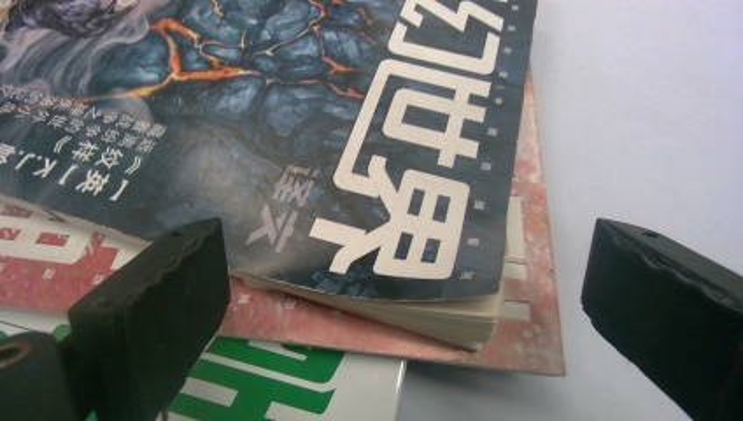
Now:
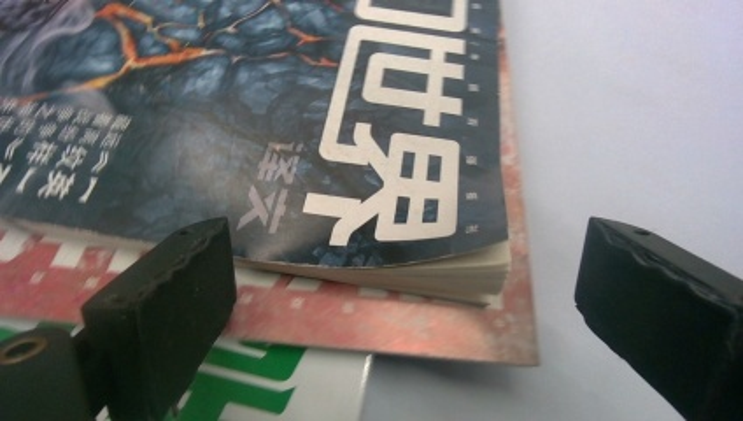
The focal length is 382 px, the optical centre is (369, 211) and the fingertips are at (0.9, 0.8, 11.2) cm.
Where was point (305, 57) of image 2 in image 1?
[334, 86]
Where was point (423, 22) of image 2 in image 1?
[452, 61]
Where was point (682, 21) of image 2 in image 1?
[701, 43]
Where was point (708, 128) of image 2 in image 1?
[725, 148]
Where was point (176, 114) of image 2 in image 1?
[206, 128]
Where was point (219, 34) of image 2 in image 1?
[258, 56]
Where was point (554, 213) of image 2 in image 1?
[577, 228]
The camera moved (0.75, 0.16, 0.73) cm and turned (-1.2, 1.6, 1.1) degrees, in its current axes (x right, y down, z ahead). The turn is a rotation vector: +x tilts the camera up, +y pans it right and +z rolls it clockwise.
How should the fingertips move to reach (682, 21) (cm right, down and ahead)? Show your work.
Same point in image 1: (701, 43)
Lens distortion: small
Without the rotation = (701, 43) rotated by (1.2, -1.6, -1.1) degrees = (682, 31)
Shift in y = 31 - 21 = 10 px
Pixels from centre = 31 - 211 = -180 px
Depth = (focal length * move down - pixels from centre * move ahead) / shift = (382 * 0.16 - (-180) * 0.73) / 10 = (61.12 - (-131.4)) / 10 = 192.52 / 10 = 19.3 cm
Right of the camera ~ 16.0 cm
Down from the camera ~ -9.7 cm
From the fingertips = (right, down, depth) - fingertips = (16.0, -9.7, 19.3) - (0.9, 0.8, 11.2) = (15.1, -10.5, 8.1) cm
Would closing now pinch that exact spot? no
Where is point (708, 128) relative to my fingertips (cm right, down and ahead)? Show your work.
Same point in image 1: (725, 148)
Lens distortion: small
Without the rotation = (725, 148) rotated by (1.2, -1.6, -1.1) degrees = (706, 135)
Shift in y = 135 - 128 = 7 px, too small to triangulate
Depth by eye ~ 16.3 cm
Right of the camera = (x - centre x) * depth / focal length = (708 - 369) * 16.3 / 382 = 14.5 cm
Down from the camera = (y - centre y) * depth / focal length = (128 - 211) * 16.3 / 382 = -3.5 cm
From the fingertips = (right, down, depth) - fingertips = (14.5, -3.5, 16.3) - (0.9, 0.8, 11.2) = (13.6, -4.3, 5.1) cm
Would closing now pinch that exact spot? no
